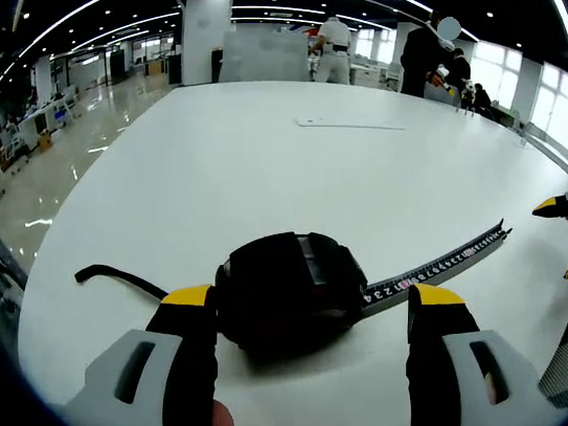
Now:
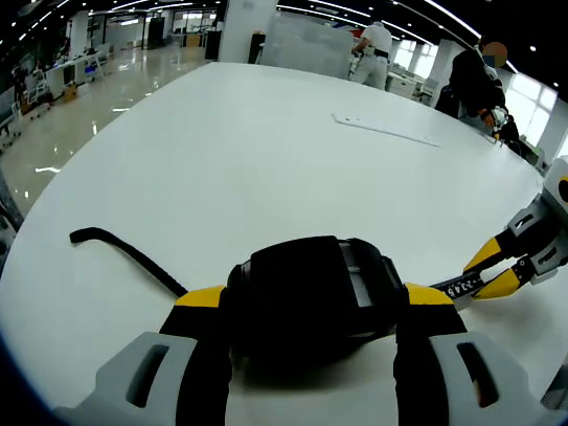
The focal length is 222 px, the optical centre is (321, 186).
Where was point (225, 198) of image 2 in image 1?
[205, 217]
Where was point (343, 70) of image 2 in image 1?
[303, 72]
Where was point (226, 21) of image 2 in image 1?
[184, 43]
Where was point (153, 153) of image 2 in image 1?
[134, 188]
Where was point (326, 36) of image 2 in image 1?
[283, 40]
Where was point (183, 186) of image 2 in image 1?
[166, 214]
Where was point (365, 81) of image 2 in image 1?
[329, 77]
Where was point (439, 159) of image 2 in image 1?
[407, 141]
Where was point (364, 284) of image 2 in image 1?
[317, 266]
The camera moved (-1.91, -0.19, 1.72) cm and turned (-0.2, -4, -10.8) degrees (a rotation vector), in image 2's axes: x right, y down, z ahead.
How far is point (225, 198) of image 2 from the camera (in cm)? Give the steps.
In image 1: (205, 217)
Lens distortion: too large to triangulate
Estimated depth ≈ 20.6 cm
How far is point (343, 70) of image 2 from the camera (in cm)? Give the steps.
In image 1: (303, 72)
Lens distortion: too large to triangulate
Estimated depth ≈ 97.5 cm
